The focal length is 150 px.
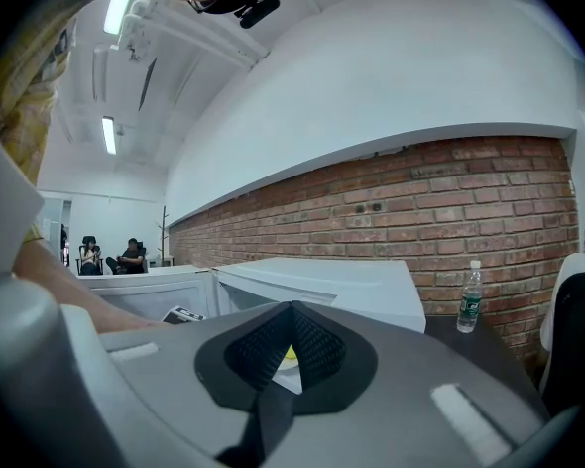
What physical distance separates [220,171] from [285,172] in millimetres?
707

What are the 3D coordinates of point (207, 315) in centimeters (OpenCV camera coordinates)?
(-22.6, 22.0, 34.4)

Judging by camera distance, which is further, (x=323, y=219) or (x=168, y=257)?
(x=168, y=257)

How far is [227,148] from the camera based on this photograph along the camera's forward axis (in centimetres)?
107.2

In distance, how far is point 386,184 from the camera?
1.771 ft

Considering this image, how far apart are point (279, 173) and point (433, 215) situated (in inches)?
28.22

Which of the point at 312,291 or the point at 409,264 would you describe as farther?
the point at 409,264

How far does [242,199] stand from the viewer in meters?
1.12

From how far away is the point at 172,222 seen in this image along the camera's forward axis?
2.31 metres

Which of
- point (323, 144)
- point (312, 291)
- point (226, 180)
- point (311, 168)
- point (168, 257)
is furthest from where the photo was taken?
point (168, 257)

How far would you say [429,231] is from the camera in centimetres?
44.4

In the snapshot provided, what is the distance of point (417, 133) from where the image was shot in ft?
1.21

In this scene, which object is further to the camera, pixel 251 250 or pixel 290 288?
pixel 251 250

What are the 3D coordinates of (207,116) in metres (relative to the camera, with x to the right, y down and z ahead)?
(-1.135, -1.554, 1.522)

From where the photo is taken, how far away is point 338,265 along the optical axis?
0.36 metres

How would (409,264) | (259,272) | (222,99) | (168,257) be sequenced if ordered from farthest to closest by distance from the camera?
(168,257)
(222,99)
(409,264)
(259,272)

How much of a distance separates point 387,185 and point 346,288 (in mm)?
541

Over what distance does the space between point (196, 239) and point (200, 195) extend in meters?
0.67

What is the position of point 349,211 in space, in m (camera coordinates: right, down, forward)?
(0.254, -0.099, 0.637)

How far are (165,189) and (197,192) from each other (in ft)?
9.98

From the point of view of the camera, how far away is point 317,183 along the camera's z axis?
732 millimetres

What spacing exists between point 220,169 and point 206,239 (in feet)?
2.67

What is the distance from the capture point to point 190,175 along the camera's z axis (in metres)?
1.65
